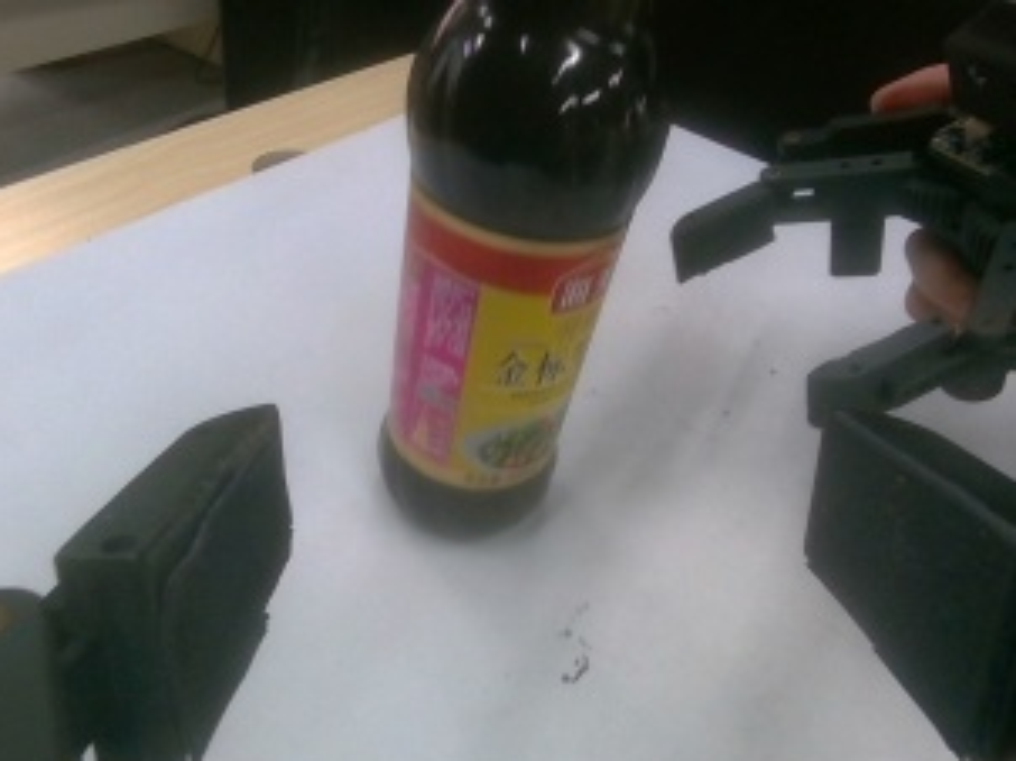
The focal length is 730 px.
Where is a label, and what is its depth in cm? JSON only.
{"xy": [499, 294], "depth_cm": 18.6}
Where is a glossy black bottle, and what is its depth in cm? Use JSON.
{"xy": [533, 102], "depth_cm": 15.6}
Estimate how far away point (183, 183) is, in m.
0.444
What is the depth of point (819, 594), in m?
0.278
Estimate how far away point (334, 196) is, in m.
0.422
